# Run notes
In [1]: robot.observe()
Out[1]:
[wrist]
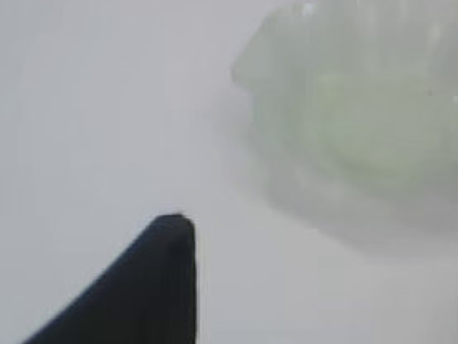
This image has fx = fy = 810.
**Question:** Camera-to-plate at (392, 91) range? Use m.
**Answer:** Looks like 0.613 metres.

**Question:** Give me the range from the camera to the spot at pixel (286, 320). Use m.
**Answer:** Around 0.493 metres.

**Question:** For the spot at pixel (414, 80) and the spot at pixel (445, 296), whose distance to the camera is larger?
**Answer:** The spot at pixel (414, 80) is the more distant one.

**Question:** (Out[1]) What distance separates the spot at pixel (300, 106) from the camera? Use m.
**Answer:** The depth is 0.593 metres.

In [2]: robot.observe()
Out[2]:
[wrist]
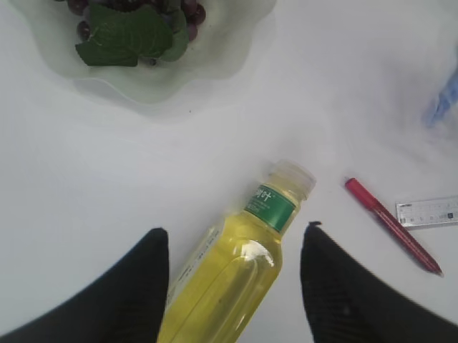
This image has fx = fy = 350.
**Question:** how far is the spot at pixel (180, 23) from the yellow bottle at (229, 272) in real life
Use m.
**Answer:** I get 0.213 metres.

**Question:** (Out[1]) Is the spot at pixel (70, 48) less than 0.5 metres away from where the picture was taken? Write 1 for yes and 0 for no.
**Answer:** 0

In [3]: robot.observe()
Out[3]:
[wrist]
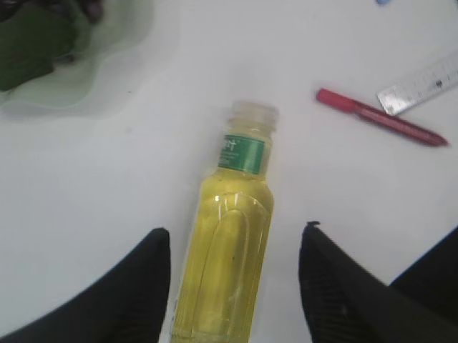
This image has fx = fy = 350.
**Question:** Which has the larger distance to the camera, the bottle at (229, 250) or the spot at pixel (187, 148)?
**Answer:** My answer is the spot at pixel (187, 148).

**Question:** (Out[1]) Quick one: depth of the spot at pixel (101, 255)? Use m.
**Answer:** Roughly 0.532 metres from the viewpoint.

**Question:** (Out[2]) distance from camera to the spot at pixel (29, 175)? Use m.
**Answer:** 0.315 metres or so.

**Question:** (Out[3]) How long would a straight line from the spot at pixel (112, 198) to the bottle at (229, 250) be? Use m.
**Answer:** Estimated: 0.121 metres.

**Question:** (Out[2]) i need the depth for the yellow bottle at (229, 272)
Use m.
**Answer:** About 0.279 metres from the camera.

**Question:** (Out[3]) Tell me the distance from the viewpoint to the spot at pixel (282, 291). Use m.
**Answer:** About 0.322 metres.

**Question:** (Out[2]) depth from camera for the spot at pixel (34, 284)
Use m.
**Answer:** I'd estimate 0.306 metres.

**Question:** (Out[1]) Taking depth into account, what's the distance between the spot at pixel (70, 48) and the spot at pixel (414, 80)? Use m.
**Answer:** Looks like 0.280 metres.

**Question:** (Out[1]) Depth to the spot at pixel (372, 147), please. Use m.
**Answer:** Close to 0.575 metres.

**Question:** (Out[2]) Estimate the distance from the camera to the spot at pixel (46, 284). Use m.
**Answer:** Roughly 0.308 metres.

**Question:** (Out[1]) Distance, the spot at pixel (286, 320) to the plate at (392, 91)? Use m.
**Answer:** About 0.209 metres apart.

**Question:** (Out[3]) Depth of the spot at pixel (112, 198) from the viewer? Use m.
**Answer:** Somewhere near 0.318 metres.

